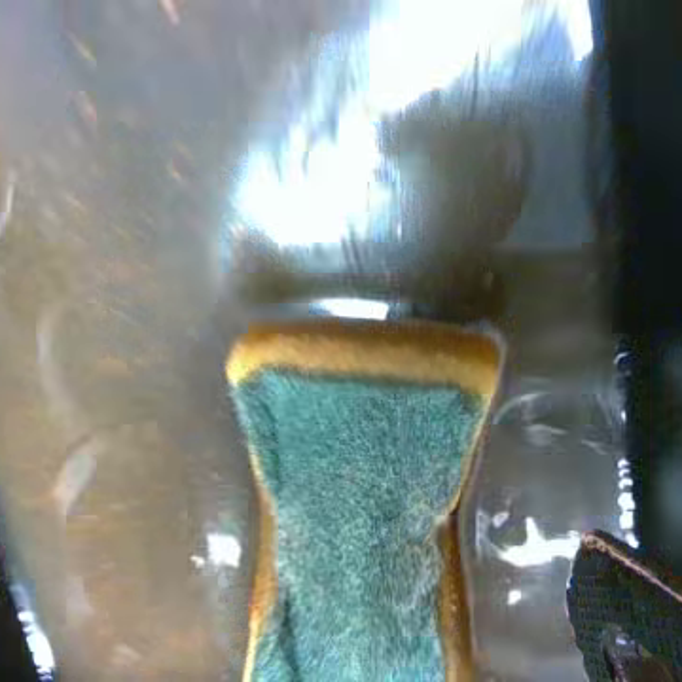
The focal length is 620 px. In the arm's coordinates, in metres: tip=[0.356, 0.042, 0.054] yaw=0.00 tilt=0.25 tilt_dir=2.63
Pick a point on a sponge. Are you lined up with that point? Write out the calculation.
Sponge: at (360, 394)
Where the gripper would land: (310, 455)
Error right in the picture ≈ 0.009 m
Error up in the picture ≈ 0.014 m
Picture right, in the arm's axes = (cos(yaw), sin(yaw)) = (cos(0.00), sin(0.00)) = (1.000, 0.000)
Picture up, in the arm's axes = (-sin(yaw), cos(yaw)) = (0.000, 1.000)
Move = error right · picture right + error up · picture up = 0.009 · (1.000, 0.000) + 0.014 · (0.000, 1.000) = (0.009, 0.014) m
Target = tip + move = (0.356, 0.042) + (0.009, 0.014) = (0.365, 0.056) m
Length of the move = √(0.009² + 0.014²) = 0.017 m
Lined up (within 0.02 m)? 0.017 < 0.02, so yes
